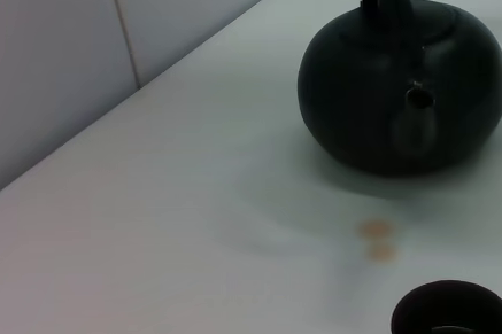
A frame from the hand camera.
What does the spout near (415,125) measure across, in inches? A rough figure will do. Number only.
1
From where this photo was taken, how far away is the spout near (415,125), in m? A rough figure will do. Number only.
0.38
